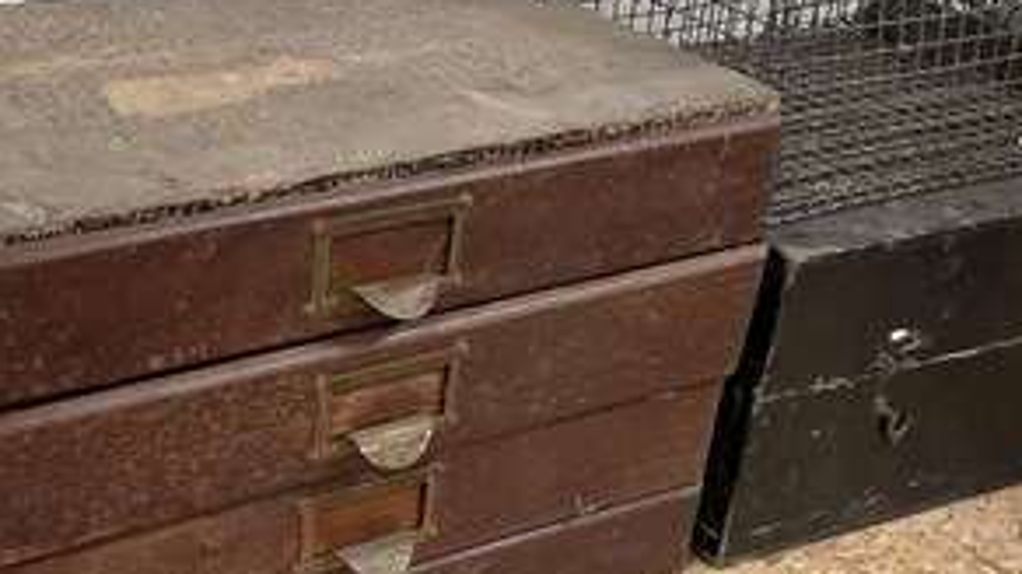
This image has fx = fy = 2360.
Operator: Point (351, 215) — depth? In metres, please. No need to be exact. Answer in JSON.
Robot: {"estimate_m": 0.99}
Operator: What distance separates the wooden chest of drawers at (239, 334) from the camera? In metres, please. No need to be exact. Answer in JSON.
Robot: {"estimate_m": 1.00}
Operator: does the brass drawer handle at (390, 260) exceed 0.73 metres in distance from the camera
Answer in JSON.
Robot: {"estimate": true}
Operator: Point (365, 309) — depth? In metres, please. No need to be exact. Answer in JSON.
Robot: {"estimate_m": 1.02}
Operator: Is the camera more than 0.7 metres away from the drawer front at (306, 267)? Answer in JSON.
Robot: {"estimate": true}
